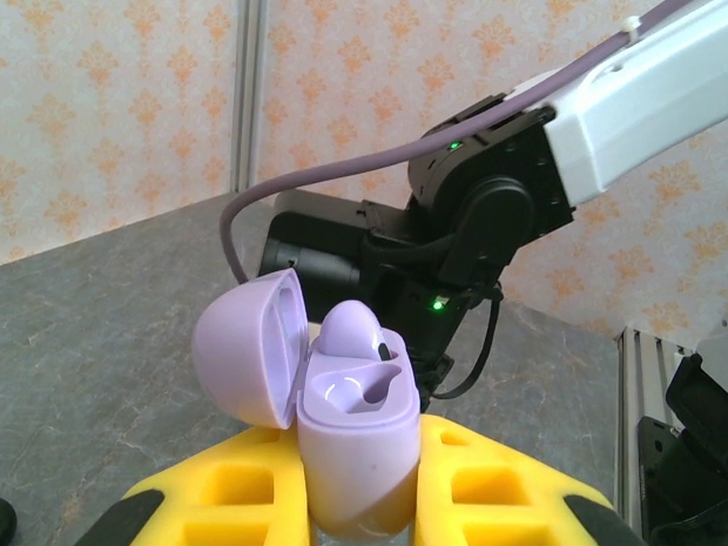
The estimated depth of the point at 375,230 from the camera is 9.3 inches.
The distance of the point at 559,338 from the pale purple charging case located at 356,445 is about 24.8 inches.
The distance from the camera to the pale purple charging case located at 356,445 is 2.6 inches.
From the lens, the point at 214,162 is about 33.5 inches away.
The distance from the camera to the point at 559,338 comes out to 24.9 inches.
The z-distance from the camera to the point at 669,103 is 8.4 inches.
